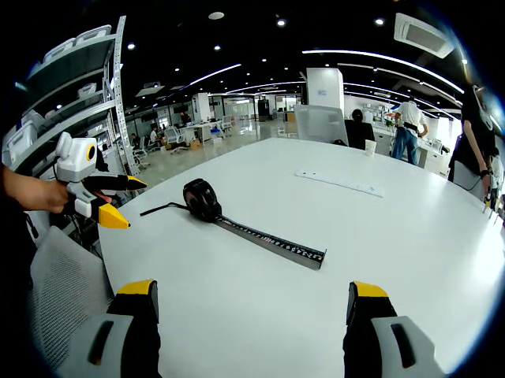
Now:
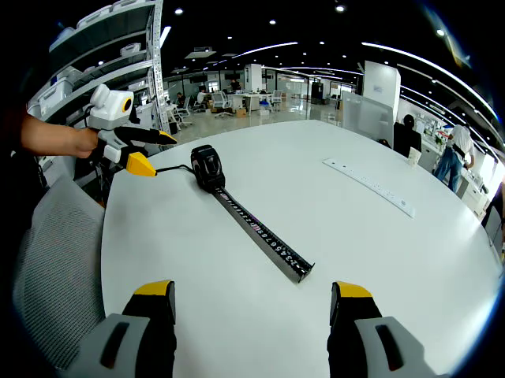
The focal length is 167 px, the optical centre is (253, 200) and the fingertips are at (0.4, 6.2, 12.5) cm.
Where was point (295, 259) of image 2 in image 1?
[309, 252]
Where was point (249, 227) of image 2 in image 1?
[262, 241]
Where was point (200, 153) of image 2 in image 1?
[196, 188]
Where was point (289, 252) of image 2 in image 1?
[303, 249]
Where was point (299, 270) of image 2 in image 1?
[317, 259]
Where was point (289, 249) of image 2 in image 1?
[302, 246]
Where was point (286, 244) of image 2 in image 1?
[297, 244]
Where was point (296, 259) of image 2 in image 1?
[310, 252]
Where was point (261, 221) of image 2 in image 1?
[269, 233]
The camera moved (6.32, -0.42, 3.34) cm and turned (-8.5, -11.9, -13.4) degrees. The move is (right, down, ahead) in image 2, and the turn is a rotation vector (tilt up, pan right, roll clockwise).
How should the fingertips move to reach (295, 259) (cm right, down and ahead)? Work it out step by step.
Match in image 1: (309, 252)
Lens distortion: small
Without the rotation = (309, 252) rotated by (8.5, 11.9, 13.4) degrees = (335, 245)
Disparity in x = 335 - 295 = 40 px
Pixels from centre = 335 - 253 = 82 px
Depth = (focal length * move right - pixels from centre * move ahead) / disparity = (167 * 6.32 - 82 * 3.34) / 40 = (1055.44 - 273.88) / 40 = 781.56 / 40 = 19.5 cm
Right of the camera ≈ 5.2 cm
Down from the camera ≈ 7.4 cm
Offset = (right, down, depth) - fingertips = (5.2, 7.4, 19.5) - (0.4, 6.2, 12.5) = (4.8, 1.2, 7.0) cm
If I closed now, would that point be between the fingertips? no
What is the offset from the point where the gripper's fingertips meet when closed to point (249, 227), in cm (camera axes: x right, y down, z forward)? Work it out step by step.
Match in image 1: (262, 241)
Lens distortion: small
Without the rotation = (262, 241) rotated by (8.5, 11.9, 13.4) degrees = (290, 221)
Disparity in x = 290 - 249 = 41 px
Pixels from centre = 290 - 253 = 37 px
Depth = (focal length * move right - pixels from centre * move ahead) / disparity = (167 * 6.32 - 37 * 3.34) / 41 = (1055.44 - 123.58) / 41 = 931.86 / 41 = 22.7 cm
Right of the camera = (x - centre x) * depth / focal length = (249 - 253) * 22.7 / 167 = -0.5 cm
Down from the camera = (y - centre y) * depth / focal length = (227 - 200) * 22.7 / 167 = 3.7 cm
Offset = (right, down, depth) - fingertips = (-0.5, 3.7, 22.7) - (0.4, 6.2, 12.5) = (-0.9, -2.5, 10.2) cm
If I closed now, would that point be between the fingertips? no
